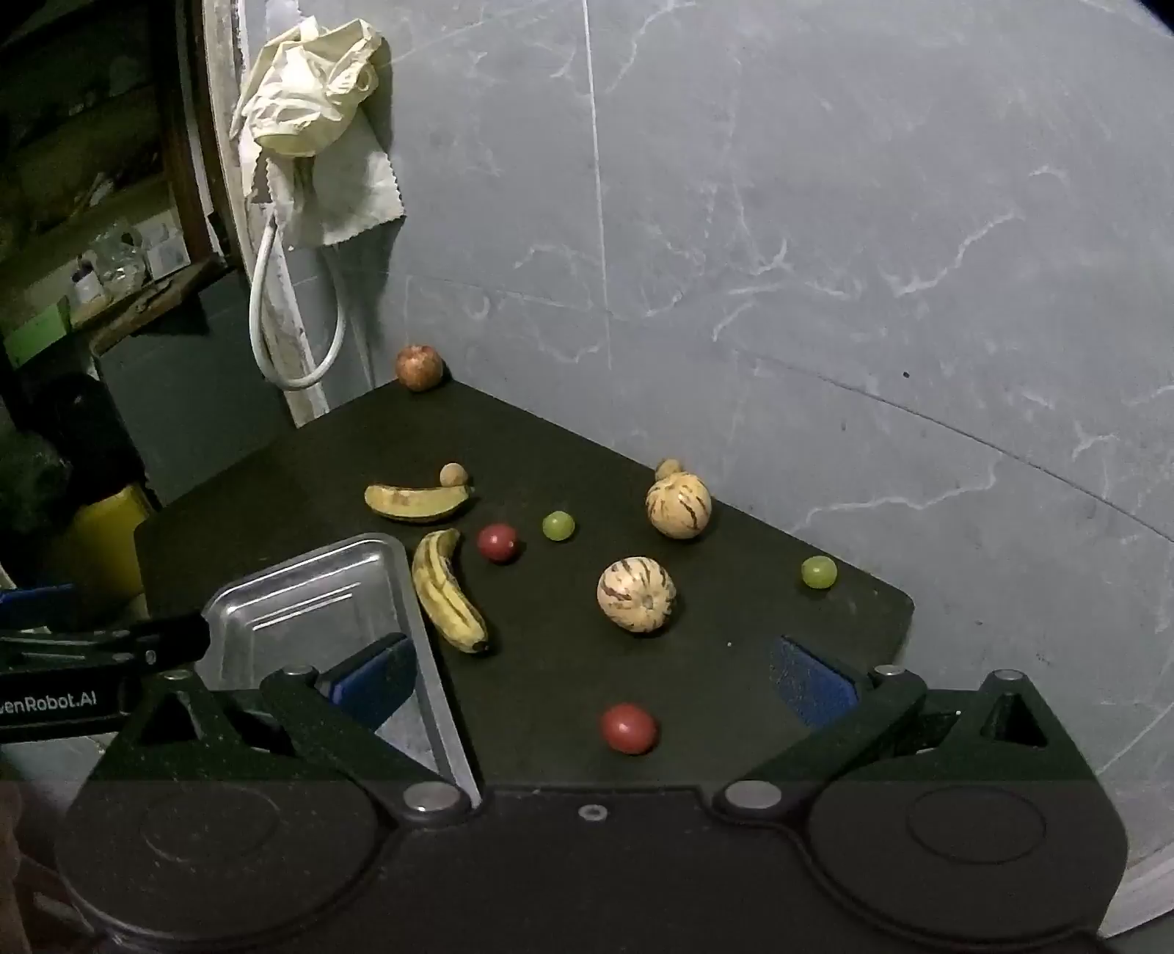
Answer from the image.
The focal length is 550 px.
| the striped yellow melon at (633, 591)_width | 0.053 m |
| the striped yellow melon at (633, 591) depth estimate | 0.354 m |
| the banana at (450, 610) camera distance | 0.364 m |
